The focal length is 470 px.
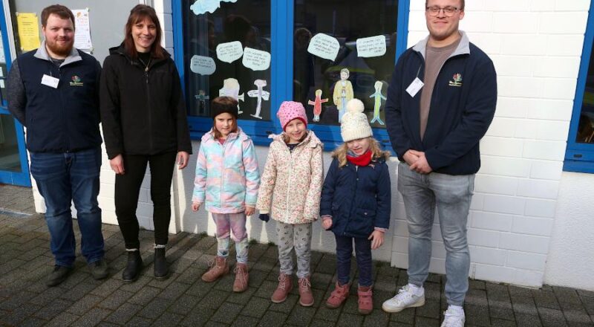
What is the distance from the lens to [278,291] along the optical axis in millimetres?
3469

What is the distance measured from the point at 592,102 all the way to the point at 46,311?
164 inches

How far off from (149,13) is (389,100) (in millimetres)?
1818

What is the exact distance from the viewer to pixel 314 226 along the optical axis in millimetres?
4191

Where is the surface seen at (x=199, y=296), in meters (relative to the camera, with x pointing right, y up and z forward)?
(-0.73, -0.99, 3.53)

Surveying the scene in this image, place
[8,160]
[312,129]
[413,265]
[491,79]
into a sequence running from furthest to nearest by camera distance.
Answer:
[8,160], [312,129], [413,265], [491,79]

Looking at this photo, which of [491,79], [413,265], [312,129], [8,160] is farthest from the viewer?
[8,160]

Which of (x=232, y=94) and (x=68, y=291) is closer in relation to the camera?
(x=68, y=291)

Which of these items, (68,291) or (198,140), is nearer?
(68,291)

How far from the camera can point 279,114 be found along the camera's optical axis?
3.26m

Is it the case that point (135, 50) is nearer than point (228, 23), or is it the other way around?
point (135, 50)

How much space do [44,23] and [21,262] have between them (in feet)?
6.64

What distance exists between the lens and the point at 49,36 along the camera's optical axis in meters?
3.35

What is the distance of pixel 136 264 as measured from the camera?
3793 millimetres

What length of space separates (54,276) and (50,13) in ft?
6.47

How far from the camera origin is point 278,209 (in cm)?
336

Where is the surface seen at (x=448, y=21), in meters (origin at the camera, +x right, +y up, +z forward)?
(0.89, 0.83, 2.76)

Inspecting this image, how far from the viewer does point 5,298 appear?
3459 millimetres

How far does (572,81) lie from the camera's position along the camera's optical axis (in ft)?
10.6

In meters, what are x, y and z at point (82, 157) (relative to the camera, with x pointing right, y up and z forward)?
(-1.63, 0.04, 3.58)

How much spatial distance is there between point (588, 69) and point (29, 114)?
4006 millimetres

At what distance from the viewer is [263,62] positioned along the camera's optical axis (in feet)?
13.6

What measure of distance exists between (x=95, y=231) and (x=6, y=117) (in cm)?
296
